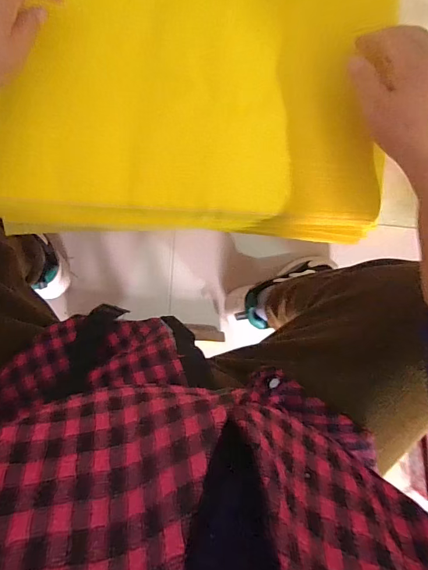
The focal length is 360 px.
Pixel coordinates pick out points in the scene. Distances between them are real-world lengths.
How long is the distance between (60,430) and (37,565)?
0.196 feet

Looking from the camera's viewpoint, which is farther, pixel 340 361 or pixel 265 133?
pixel 340 361

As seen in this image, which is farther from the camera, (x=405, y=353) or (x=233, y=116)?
(x=405, y=353)

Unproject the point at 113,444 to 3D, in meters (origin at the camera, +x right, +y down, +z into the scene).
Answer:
(-0.054, 0.079, 0.199)

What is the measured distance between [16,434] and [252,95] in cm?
30.5

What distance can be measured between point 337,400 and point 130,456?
0.309 metres

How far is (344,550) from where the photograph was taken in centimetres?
19.9

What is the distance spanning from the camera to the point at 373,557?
19.8cm

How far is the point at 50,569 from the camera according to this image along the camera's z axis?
0.152 meters

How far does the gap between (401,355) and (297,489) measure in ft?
0.803

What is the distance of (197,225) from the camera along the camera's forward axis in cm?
33.1

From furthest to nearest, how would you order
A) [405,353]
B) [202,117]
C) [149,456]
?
1. [405,353]
2. [202,117]
3. [149,456]

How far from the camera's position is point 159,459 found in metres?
0.189

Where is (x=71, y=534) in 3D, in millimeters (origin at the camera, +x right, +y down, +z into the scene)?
(-60, 100, 163)

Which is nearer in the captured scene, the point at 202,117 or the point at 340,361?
the point at 202,117

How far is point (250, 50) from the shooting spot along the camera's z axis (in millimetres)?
295

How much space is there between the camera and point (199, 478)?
0.177 meters

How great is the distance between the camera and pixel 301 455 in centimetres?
23.0

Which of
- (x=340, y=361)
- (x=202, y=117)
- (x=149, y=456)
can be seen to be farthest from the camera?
(x=340, y=361)

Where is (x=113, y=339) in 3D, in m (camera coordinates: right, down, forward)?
(-0.101, 0.049, 0.358)

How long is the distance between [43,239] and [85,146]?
1.308ft

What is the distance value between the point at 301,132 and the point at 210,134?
86 millimetres

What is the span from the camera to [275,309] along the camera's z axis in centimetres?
64.4
